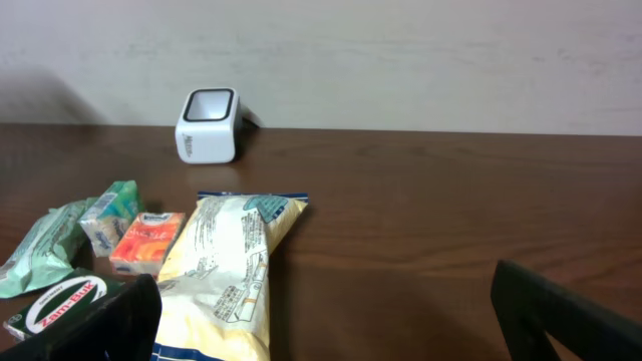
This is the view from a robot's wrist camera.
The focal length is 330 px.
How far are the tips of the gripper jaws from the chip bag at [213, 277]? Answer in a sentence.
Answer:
The fingertips are 7.6in from the chip bag at [213, 277].
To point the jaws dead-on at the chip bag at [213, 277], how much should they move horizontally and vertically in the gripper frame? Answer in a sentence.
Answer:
To line the gripper up with the chip bag at [213, 277] in its own frame, it should move 3.4in left and 4.3in down.
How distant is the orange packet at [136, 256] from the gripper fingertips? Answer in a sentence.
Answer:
I'd put it at 10.6in.
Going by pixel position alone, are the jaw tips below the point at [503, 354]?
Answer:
No.
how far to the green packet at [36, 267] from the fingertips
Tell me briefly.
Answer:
Roughly 12.7in.
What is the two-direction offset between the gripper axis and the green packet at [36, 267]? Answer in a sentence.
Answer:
To line the gripper up with the green packet at [36, 267] in its own frame, it should move 10.0in left and 4.8in down.
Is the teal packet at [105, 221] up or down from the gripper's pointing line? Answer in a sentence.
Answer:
To aim directly at the teal packet at [105, 221], the end effector must shift, in its own frame, down.
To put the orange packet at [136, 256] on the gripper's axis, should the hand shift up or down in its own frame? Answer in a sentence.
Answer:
In the tool frame, the vertical direction toward the orange packet at [136, 256] is down.
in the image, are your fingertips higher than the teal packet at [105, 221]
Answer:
No.
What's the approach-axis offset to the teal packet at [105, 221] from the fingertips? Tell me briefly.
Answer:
7.9in more.
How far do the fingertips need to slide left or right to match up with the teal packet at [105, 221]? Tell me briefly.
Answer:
From here, 8.3in left.
